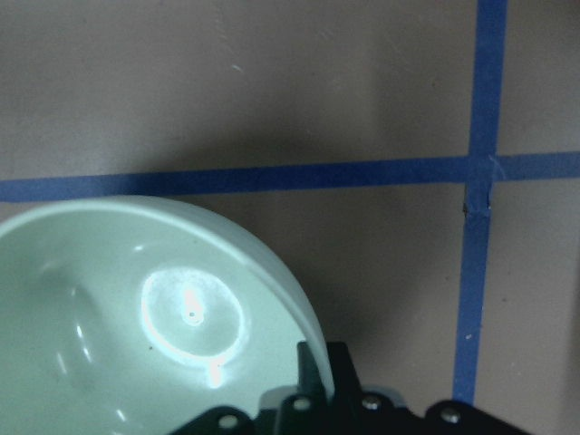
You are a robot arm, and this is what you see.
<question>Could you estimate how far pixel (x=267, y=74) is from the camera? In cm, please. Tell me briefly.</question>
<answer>Its depth is about 15.5 cm.</answer>
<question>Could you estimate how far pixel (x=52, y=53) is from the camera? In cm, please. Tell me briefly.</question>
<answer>Its depth is about 15.9 cm.</answer>
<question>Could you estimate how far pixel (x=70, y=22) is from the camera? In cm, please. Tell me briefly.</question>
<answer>Its depth is about 15.5 cm.</answer>
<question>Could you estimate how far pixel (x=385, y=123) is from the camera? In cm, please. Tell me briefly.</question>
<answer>Its depth is about 15.7 cm.</answer>
